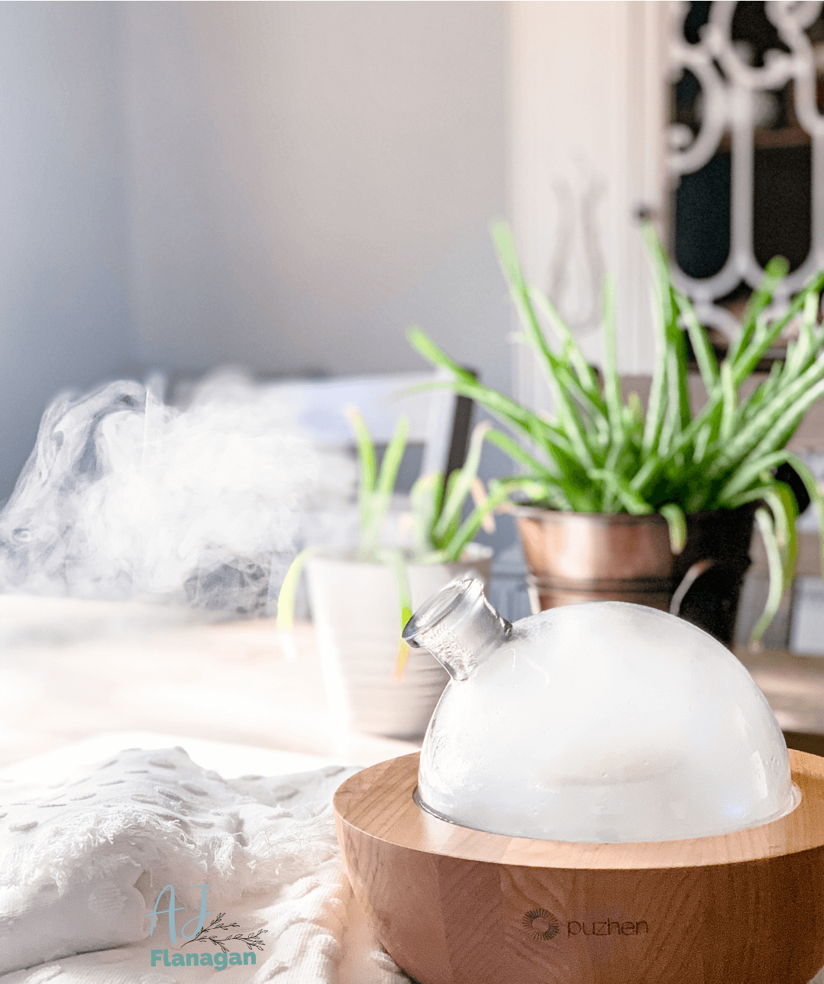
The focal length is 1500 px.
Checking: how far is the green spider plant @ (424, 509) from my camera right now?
Roughly 82.3 cm.
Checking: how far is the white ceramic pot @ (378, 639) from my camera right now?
Roughly 77.7 cm.
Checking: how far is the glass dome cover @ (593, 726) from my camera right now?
Roughly 50.6 cm.
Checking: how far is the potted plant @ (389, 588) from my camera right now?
Roughly 77.5 cm.
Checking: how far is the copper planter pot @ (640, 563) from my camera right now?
Roughly 78.2 cm.
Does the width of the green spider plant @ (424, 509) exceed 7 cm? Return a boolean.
True
